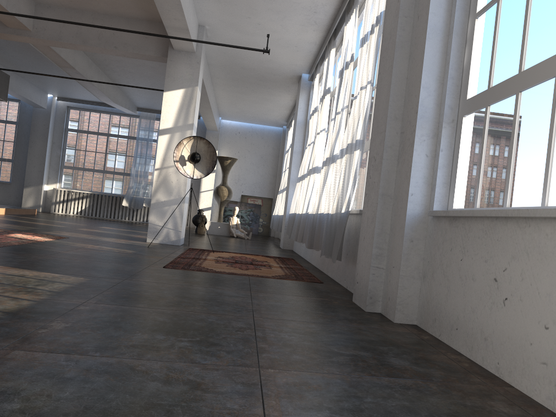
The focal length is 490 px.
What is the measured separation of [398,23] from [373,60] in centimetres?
119

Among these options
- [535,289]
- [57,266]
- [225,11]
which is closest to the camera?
[535,289]

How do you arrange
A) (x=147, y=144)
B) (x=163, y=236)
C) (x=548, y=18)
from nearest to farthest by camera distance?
(x=548, y=18)
(x=163, y=236)
(x=147, y=144)

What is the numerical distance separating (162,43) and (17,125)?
1074cm

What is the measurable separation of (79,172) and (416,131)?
15901 millimetres

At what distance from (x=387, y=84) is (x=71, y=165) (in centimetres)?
1555

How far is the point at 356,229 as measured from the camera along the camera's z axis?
5.17 metres

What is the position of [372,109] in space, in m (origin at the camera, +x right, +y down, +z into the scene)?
(1.08, -1.13, 5.57)

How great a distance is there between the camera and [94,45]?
8.92m

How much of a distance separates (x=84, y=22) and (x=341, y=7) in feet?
15.4

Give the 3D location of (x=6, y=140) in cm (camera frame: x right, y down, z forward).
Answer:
(-929, -232, 1720)

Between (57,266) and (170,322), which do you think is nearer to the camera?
(170,322)

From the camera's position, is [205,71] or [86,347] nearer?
[86,347]

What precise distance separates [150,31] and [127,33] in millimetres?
407

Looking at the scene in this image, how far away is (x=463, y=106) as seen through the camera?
11.4ft

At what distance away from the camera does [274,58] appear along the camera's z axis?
10159mm

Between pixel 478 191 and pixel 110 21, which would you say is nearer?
pixel 478 191

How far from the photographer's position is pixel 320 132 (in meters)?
8.26

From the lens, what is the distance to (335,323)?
3351 mm

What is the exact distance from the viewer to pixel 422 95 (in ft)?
11.9

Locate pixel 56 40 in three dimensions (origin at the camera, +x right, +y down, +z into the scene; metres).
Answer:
(-3.91, -2.97, 8.87)

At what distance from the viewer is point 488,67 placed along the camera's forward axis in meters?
3.20

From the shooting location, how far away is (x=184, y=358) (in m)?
2.22
